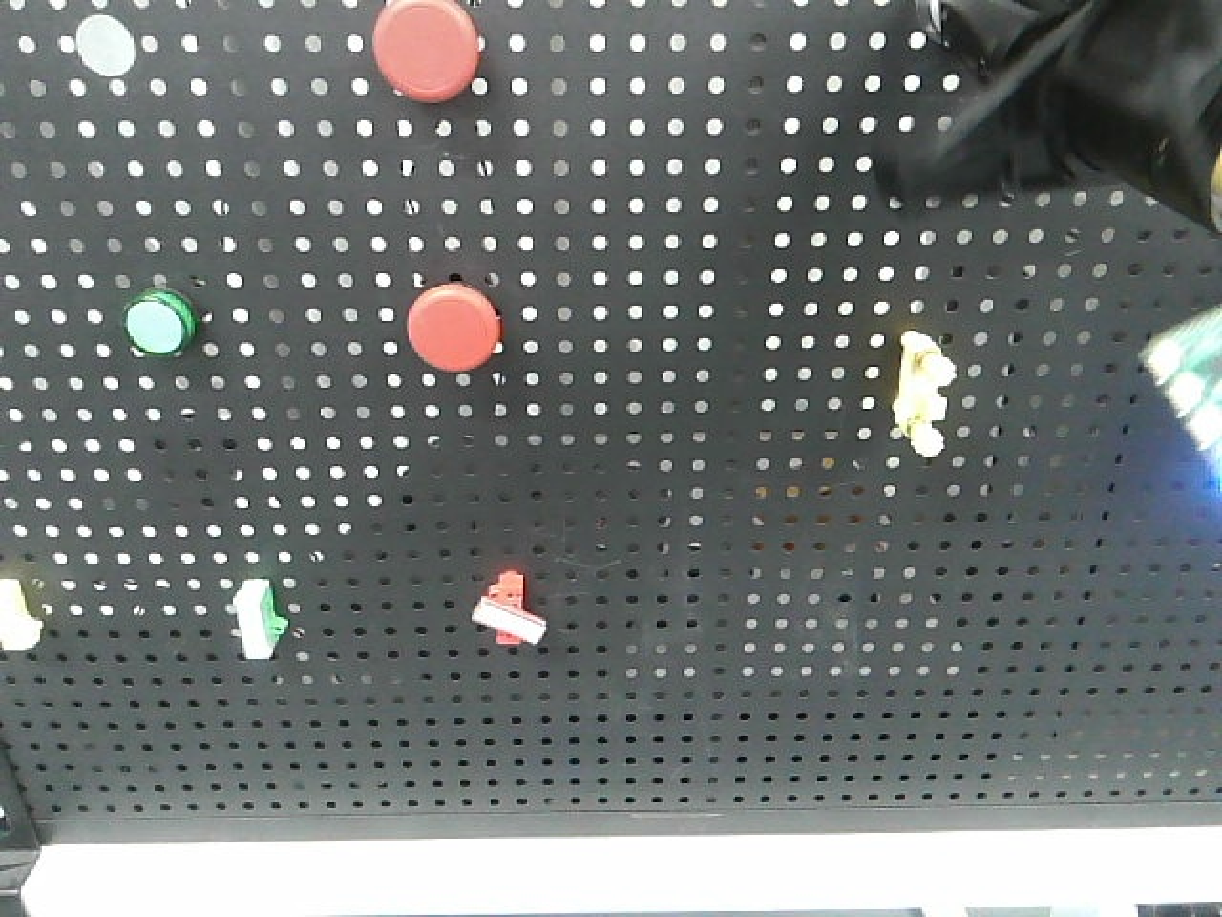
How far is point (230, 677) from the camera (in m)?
0.508
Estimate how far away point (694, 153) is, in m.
0.390
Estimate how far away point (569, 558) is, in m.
0.478
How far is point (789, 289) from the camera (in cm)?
41.6
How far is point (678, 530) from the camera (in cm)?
47.3
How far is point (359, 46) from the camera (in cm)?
37.1
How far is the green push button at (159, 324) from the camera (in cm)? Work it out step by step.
Edges: (159, 293), (159, 356)
Real size ≈ 2.7 cm
Size in pixels = 356 - 293 = 63 px
Focal length ≈ 940 px
Depth = focal length · real size / size in pixels = 940 · 2.7 / 63 = 40.3 cm
